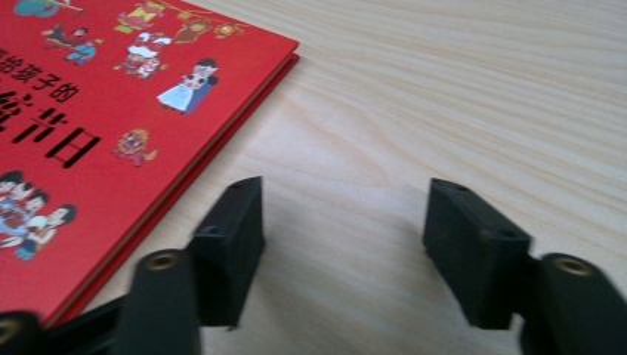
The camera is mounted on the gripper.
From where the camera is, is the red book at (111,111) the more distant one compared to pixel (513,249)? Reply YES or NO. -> YES.
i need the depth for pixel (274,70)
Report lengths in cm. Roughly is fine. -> 14 cm.
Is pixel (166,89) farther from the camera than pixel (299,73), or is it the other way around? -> Pixel (299,73).
